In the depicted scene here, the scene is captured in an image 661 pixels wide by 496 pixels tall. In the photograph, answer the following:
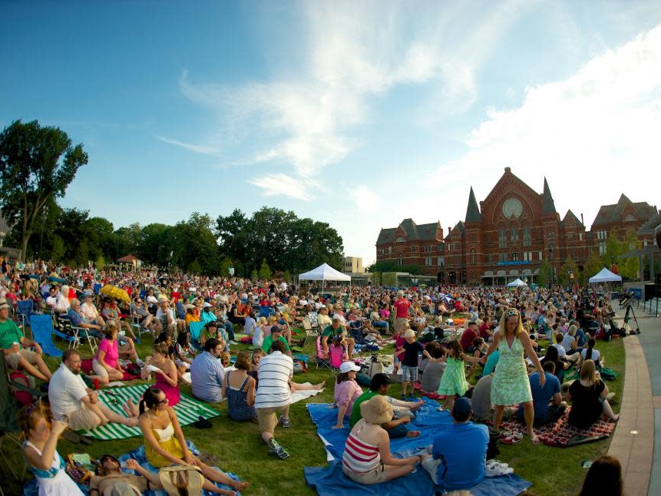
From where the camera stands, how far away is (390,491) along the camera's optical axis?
4412 mm

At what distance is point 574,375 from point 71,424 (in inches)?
358

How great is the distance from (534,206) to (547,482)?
70.7 metres

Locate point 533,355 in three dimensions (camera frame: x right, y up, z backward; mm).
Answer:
(2486, -1320, -5077)

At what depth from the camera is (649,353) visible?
9.84 meters

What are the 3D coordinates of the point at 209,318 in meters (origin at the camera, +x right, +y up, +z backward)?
(-3.57, -2.08, -12.63)

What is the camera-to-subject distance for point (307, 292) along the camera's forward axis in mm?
27292

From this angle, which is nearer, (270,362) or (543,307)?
(270,362)

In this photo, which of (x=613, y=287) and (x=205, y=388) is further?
(x=613, y=287)

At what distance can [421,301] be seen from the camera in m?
24.7

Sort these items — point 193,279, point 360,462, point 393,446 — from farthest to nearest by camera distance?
point 193,279 → point 393,446 → point 360,462

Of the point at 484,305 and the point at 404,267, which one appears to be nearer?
the point at 484,305

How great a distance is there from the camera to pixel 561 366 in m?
7.06

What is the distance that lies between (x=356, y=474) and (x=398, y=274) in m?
67.5

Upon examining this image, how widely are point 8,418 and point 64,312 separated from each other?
22.0 feet

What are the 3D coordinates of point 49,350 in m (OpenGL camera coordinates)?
(-5.81, -2.13, -8.99)

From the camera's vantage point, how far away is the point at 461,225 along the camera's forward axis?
77.1 metres

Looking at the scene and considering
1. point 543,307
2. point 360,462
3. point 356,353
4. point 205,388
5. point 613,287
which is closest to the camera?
point 360,462

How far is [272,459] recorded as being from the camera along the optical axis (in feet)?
17.5

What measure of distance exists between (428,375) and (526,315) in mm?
11031

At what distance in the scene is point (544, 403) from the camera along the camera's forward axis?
578cm

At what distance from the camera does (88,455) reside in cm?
478

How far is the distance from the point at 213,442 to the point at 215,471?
1256mm
